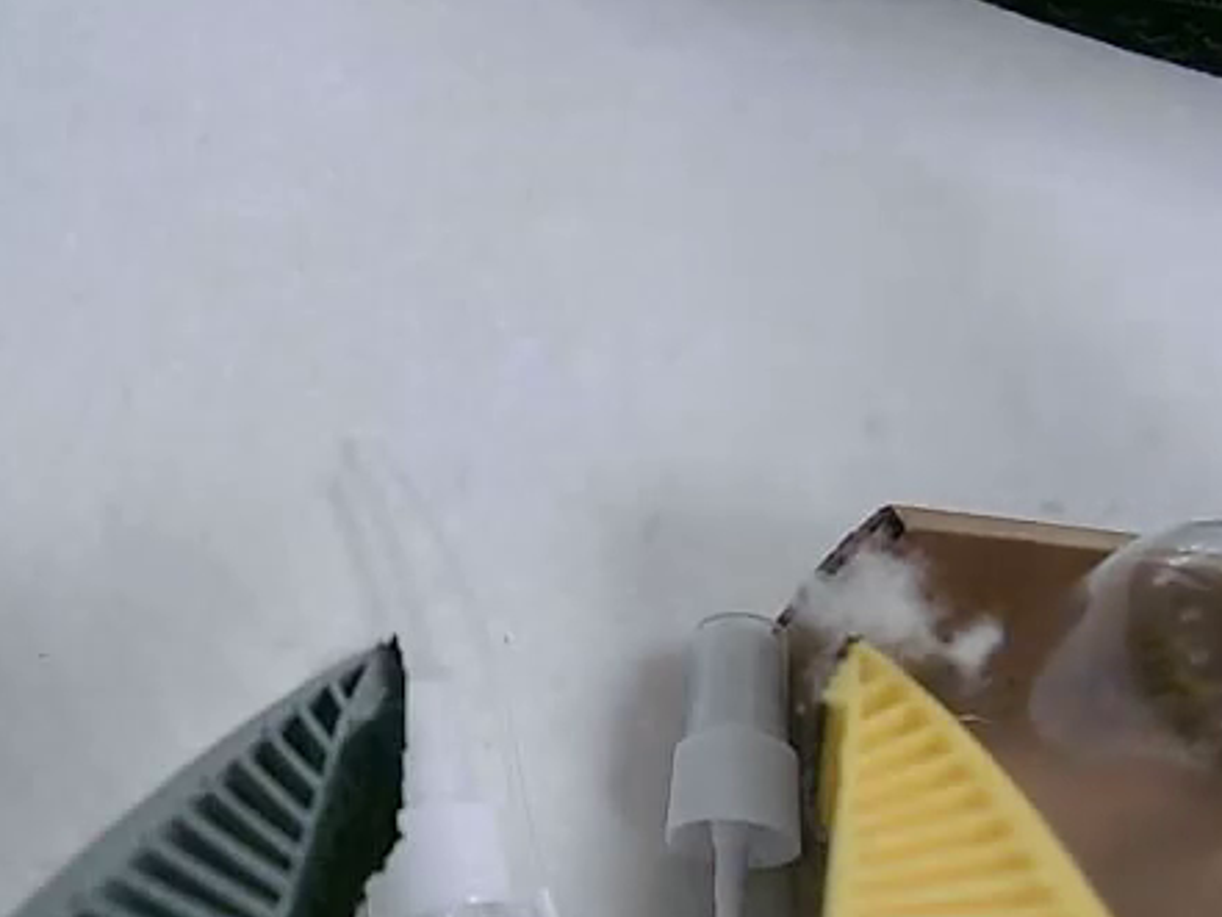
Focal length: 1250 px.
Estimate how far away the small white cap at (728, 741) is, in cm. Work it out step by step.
Real span ≈ 1.7 cm
Edge pixels: (683, 741), (788, 741)
Apparent span = 788 - 683 = 105 px
Depth = focal length × real span / apparent span = 1250 × 1.7 / 105 = 20.2 cm
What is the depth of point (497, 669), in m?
0.226
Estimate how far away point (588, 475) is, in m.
0.254
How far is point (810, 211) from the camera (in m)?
0.313
